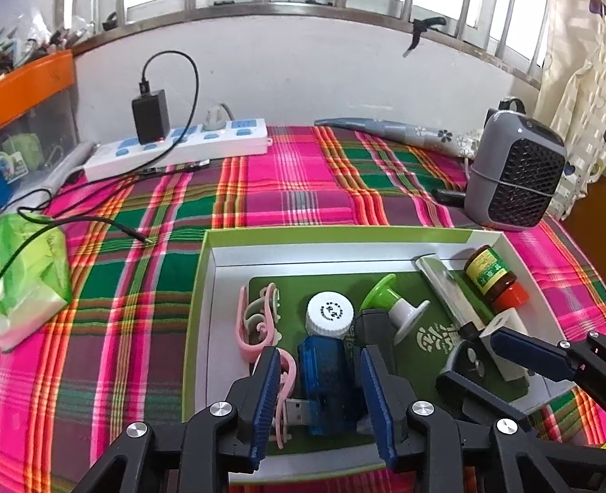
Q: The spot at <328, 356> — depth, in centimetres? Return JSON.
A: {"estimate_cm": 13.8}
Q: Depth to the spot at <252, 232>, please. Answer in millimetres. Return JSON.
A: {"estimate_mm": 184}
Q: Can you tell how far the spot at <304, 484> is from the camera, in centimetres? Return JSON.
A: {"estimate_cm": 10.4}
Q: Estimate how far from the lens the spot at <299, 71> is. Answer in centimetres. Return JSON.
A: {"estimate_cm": 48.0}
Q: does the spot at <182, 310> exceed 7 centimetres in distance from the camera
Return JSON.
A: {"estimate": true}
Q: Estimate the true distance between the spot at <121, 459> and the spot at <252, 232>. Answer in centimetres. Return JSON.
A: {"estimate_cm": 15.1}
